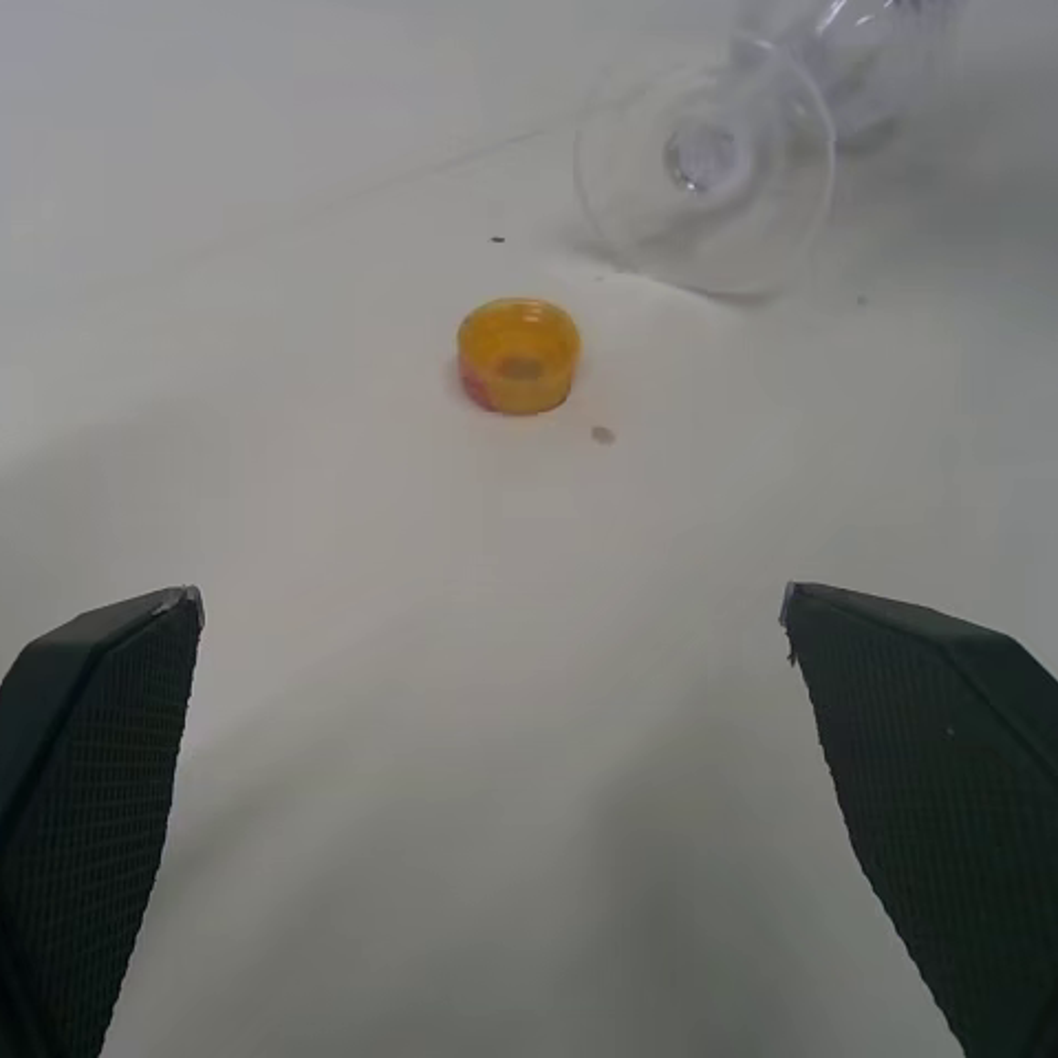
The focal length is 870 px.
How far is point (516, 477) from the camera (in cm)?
19.0
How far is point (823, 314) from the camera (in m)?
0.226
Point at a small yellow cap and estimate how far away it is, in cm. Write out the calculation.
Location: (521, 347)
Edge pixels: (459, 355), (578, 355)
Span in the image = 578 - 459 = 119 px
Real span ≈ 2.8 cm
Depth = focal length · real span / span in the image = 870 · 2.8 / 119 = 20.5 cm
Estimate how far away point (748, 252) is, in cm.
24.3
